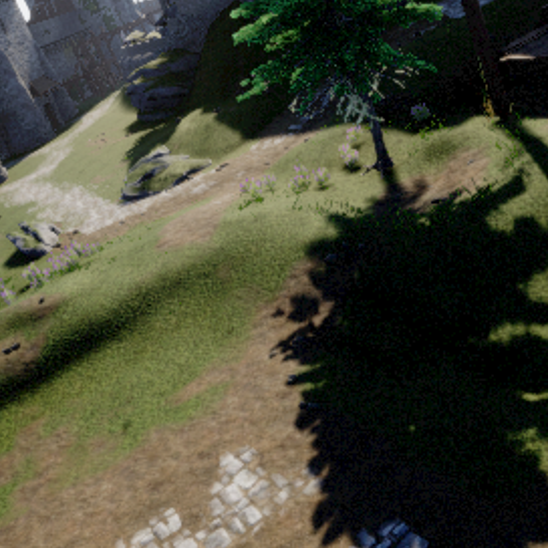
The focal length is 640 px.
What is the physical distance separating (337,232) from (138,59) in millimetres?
44282

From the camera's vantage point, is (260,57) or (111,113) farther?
(111,113)

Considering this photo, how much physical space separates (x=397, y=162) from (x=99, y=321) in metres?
9.73

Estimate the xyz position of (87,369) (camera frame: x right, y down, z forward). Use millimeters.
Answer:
(-4672, 2286, 16296)

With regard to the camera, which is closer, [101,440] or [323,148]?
[101,440]

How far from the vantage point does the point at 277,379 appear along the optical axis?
13.3 m

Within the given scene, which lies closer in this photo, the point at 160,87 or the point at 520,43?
the point at 520,43

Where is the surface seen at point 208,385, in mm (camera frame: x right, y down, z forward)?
(-1445, 2225, 14169)

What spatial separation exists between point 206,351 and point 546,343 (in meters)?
7.08

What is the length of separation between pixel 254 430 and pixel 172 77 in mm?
36165

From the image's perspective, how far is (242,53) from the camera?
35386 mm

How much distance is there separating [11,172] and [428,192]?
39.1 m

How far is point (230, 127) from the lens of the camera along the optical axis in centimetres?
3126

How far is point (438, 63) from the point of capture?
2346cm

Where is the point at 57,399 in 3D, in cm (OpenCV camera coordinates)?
(-522, 291, 1573)

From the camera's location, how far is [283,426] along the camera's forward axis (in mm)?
12021

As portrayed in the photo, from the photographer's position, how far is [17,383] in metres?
16.2

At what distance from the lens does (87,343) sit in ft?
55.4

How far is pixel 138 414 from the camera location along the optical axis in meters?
14.2

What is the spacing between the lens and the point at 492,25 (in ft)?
80.0

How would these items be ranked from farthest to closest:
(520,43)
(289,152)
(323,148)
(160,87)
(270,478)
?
(160,87) > (289,152) > (323,148) > (520,43) > (270,478)

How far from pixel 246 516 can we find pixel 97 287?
31.4 ft

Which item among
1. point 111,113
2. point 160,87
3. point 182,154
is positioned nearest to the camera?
point 182,154
